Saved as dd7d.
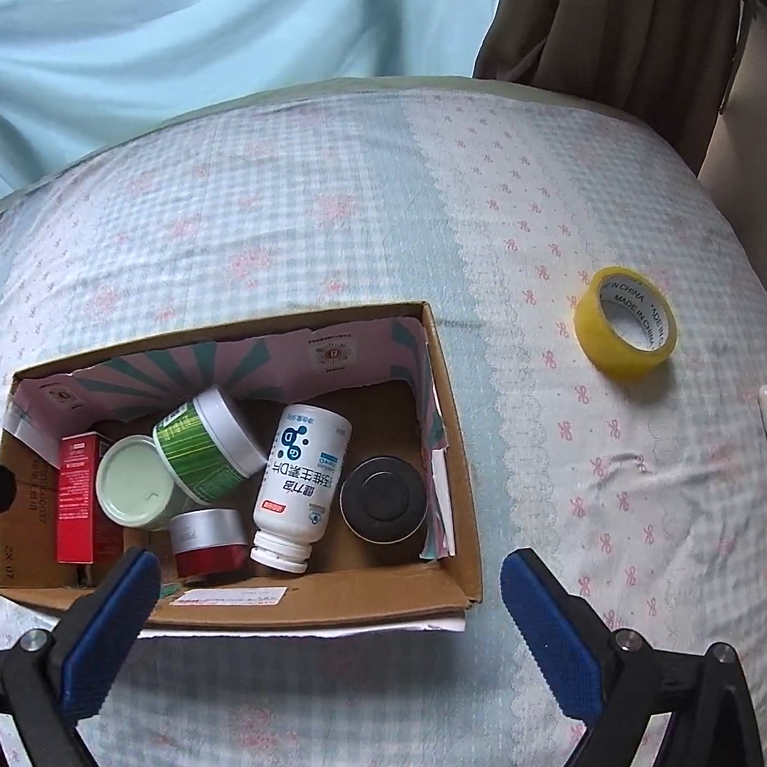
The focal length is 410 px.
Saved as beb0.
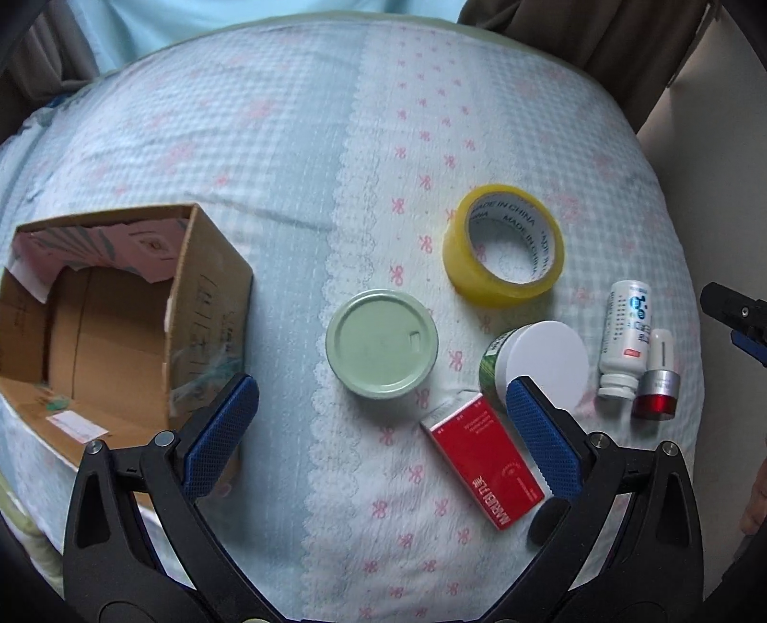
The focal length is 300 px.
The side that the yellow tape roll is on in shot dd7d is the right.
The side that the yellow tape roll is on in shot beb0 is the right.
